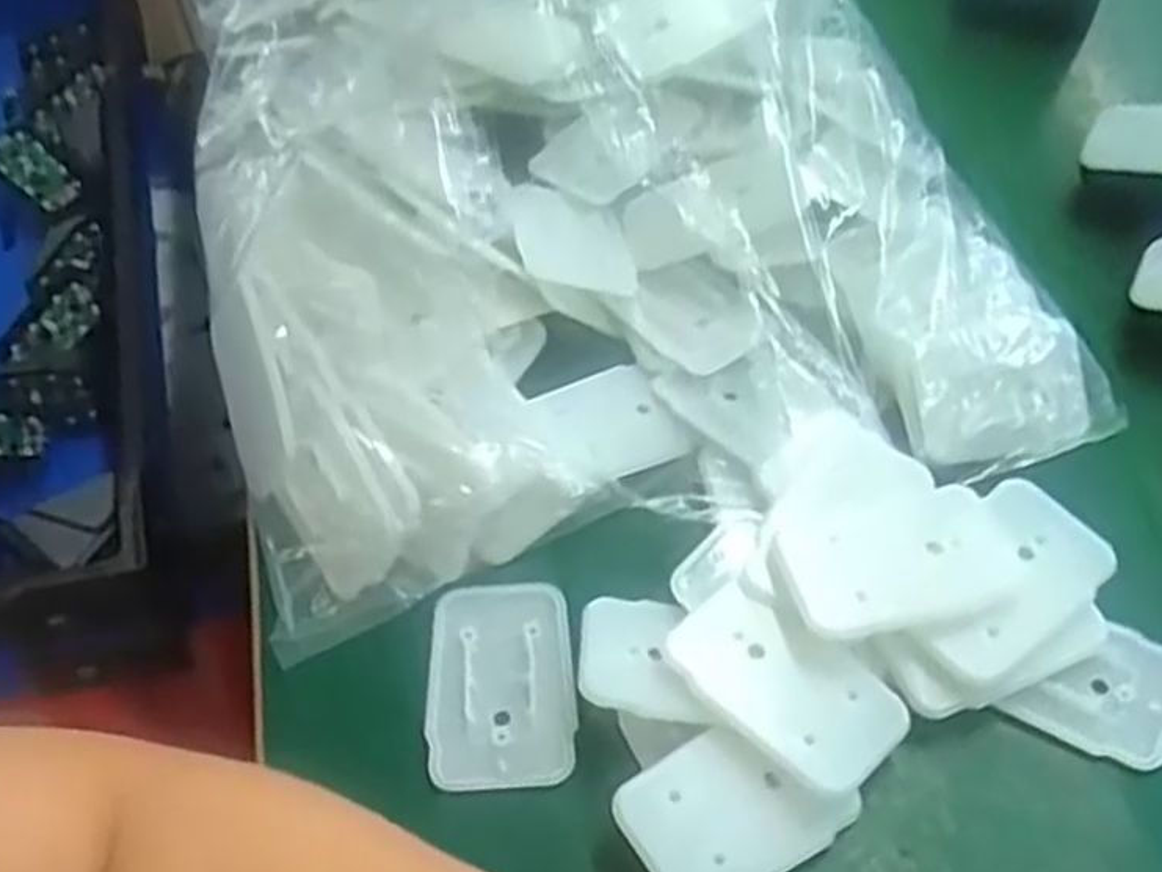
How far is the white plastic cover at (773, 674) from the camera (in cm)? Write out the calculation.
Edges: (691, 611), (882, 762)
Physical span ≈ 7.0 cm
Apparent span = √((882 − 691)² + (762 − 611)²) = 243 px
Focal length ≈ 1110 px
Distance from the camera = focal length × physical span ÷ apparent span = 1110 × 7.0 ÷ 243 = 32.0 cm
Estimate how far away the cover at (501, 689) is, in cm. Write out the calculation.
Edges: (501, 585), (501, 791)
Physical span ≈ 6.4 cm
Apparent span = 791 − 585 = 206 px
Distance from the camera = focal length × physical span ÷ apparent span = 1110 × 6.4 ÷ 206 = 34.5 cm
